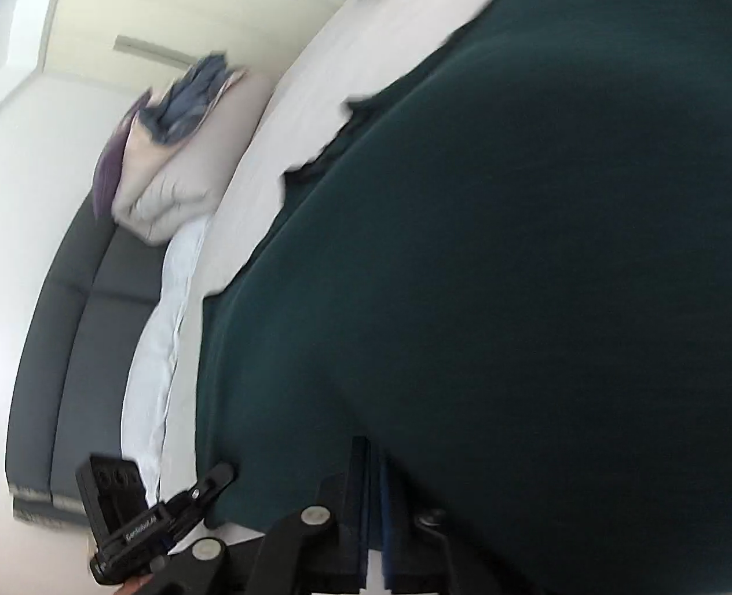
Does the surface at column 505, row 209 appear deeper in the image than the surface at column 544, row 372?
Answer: yep
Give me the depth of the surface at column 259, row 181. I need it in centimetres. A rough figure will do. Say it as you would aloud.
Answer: sixty-two centimetres
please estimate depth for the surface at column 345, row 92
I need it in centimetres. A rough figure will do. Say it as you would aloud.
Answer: thirty-eight centimetres
